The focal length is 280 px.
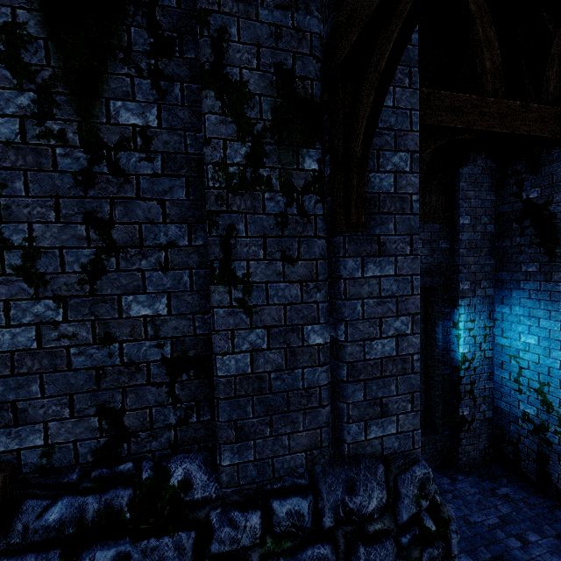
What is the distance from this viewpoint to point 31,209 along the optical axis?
6.95 feet

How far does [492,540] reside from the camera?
500 centimetres

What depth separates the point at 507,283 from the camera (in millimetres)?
6465

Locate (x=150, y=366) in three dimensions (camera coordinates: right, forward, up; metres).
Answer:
(-1.10, 2.37, -0.73)

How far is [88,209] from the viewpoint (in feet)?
7.24

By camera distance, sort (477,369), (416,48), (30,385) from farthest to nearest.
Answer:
(477,369), (416,48), (30,385)

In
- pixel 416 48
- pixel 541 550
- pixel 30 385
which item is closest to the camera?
pixel 30 385

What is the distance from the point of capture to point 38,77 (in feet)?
6.86

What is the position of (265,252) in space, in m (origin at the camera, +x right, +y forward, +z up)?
(-0.12, 2.27, 0.22)

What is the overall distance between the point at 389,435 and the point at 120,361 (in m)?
2.49

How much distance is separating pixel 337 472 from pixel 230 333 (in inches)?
62.0

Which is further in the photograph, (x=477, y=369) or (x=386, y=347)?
(x=477, y=369)

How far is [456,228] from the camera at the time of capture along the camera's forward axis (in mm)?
6488

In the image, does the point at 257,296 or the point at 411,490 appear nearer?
the point at 257,296

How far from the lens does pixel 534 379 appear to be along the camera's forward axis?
19.7 feet

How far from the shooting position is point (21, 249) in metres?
2.11

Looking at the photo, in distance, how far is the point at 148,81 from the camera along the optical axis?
2.27m

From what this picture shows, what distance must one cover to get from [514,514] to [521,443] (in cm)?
148

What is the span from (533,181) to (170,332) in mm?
7571

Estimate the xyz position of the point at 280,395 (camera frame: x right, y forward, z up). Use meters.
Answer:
(0.00, 2.35, -0.97)

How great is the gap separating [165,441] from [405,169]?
3.20 meters

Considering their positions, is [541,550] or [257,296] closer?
[257,296]

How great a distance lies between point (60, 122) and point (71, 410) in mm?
2247
